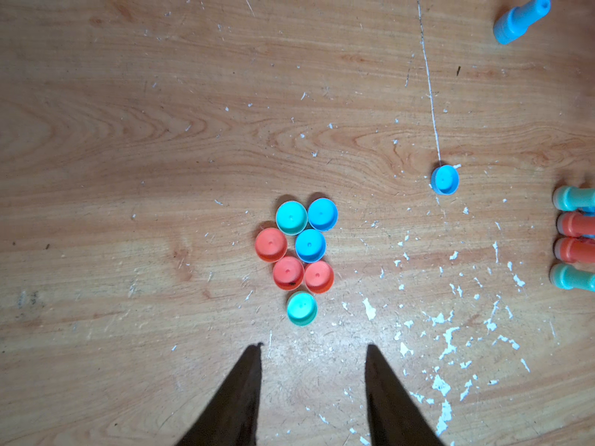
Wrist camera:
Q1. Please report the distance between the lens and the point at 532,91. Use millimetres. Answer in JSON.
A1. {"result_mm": 255}

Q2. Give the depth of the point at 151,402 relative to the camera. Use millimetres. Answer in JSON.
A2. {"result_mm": 202}

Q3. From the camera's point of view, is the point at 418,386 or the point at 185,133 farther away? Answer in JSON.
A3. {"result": "point at 418,386"}

